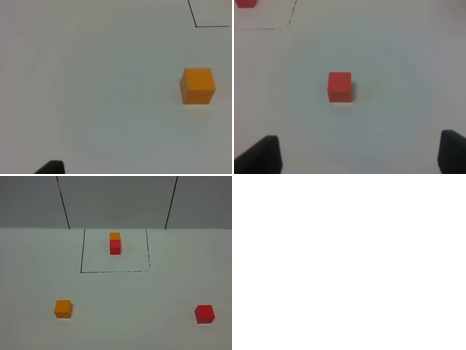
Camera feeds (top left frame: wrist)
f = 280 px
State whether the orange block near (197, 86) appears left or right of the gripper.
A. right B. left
A. right
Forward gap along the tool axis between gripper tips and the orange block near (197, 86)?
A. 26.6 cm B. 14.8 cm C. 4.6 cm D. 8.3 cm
A. 26.6 cm
